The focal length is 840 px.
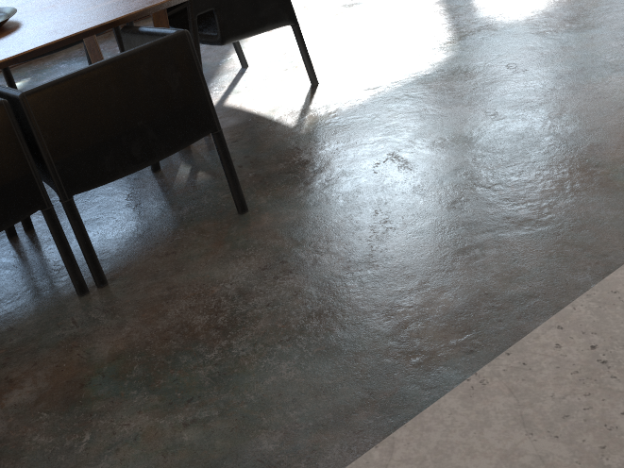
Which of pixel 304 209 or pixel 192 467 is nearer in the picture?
pixel 192 467

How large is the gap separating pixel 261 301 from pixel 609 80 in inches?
82.5

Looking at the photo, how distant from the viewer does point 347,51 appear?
4.94 m

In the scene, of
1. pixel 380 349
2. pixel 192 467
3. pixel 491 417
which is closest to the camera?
pixel 491 417

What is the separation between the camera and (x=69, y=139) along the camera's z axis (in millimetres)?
2907

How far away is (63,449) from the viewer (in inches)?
90.6

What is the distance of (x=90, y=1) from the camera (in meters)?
3.76

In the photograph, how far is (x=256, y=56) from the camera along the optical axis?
5.17 metres

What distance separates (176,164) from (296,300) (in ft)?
4.62

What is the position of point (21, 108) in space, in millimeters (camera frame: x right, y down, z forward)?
(-991, -427, 2822)

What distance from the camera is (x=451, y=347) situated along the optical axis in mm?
2431

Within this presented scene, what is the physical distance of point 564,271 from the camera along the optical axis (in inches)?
105

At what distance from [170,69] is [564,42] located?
2289 mm

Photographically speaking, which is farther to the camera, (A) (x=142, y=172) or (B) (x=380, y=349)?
(A) (x=142, y=172)

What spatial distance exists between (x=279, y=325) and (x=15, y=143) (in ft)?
3.59

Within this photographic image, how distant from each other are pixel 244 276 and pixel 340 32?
275cm

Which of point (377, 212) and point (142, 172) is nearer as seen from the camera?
point (377, 212)

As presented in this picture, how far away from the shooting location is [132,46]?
3476 mm

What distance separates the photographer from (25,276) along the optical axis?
3216mm

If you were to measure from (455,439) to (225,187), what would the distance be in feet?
9.49

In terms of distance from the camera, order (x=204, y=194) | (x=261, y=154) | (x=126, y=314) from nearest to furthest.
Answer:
(x=126, y=314), (x=204, y=194), (x=261, y=154)

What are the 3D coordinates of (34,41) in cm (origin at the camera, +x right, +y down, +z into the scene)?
(-110, -76, 329)

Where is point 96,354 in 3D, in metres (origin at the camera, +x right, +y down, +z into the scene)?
(-0.70, 0.39, 2.68)
